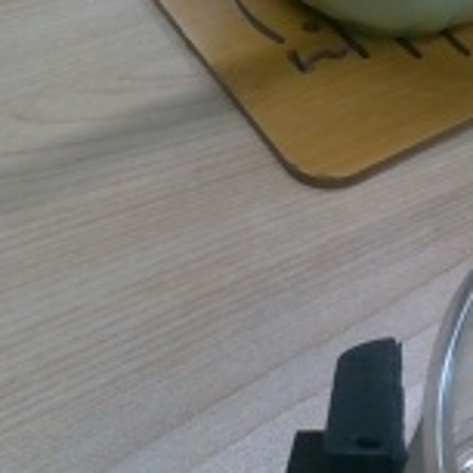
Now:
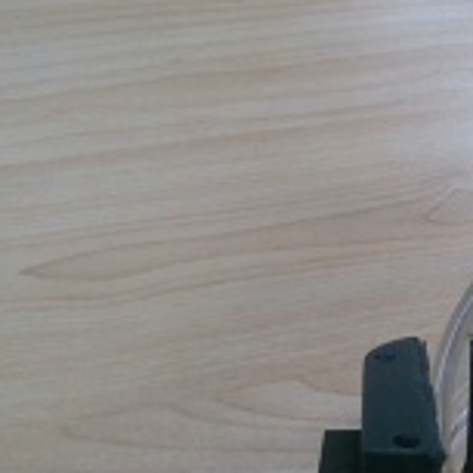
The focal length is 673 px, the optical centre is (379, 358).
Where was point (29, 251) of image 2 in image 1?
out of view
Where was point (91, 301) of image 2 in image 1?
out of view
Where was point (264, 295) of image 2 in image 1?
out of view
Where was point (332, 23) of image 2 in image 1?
out of view
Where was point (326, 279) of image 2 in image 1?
out of view
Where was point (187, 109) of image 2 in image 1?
out of view
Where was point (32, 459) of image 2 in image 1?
out of view
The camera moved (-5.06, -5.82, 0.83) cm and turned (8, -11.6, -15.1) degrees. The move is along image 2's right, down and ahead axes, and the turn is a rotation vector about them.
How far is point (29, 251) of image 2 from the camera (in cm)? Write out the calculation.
Match in image 1: out of view, so can't triangulate
Depth by eye ≈ 20.3 cm
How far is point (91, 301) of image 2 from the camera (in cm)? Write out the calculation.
Match in image 1: out of view, so can't triangulate
Depth by eye ≈ 19.6 cm
